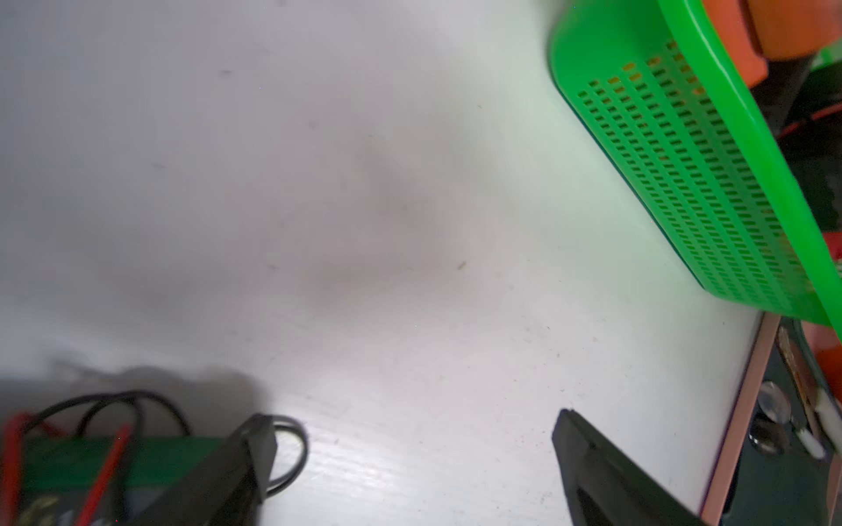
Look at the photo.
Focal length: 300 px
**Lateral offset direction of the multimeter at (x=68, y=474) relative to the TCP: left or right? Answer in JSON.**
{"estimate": "left"}

